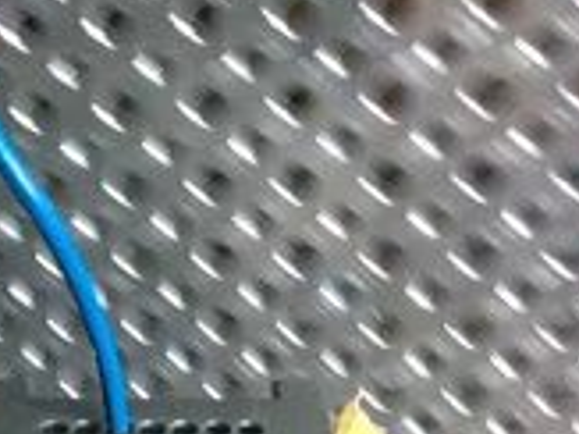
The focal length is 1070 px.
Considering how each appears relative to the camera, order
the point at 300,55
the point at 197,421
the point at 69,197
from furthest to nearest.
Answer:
the point at 69,197, the point at 300,55, the point at 197,421

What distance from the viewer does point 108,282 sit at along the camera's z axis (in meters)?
0.267

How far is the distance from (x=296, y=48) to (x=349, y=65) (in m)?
0.012

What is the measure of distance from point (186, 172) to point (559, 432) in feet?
0.374

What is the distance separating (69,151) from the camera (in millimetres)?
252

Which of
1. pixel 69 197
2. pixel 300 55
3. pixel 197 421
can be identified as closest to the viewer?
pixel 197 421

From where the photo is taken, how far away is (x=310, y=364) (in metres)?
0.273

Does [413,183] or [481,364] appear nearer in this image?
[413,183]

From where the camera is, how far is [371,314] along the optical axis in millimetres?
265

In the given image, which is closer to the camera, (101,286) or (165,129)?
(165,129)

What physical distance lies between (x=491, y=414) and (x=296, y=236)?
0.069 metres

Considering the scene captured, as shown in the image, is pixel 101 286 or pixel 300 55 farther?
pixel 101 286

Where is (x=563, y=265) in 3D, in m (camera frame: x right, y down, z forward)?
(0.061, 0.011, 0.254)

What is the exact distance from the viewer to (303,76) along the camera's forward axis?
0.238m

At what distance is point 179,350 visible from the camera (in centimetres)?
27.5

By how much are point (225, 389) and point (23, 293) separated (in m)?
0.059

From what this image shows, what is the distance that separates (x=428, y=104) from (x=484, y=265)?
4.2 cm

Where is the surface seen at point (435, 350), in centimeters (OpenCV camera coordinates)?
(3.5, 3.3, 26.8)

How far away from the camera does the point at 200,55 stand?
9.34 inches

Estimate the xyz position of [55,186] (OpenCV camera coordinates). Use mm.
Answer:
(-56, -8, 255)

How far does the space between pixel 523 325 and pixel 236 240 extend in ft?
0.232

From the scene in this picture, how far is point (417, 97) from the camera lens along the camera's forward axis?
0.783 feet

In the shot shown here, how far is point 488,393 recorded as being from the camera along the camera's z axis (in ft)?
0.894
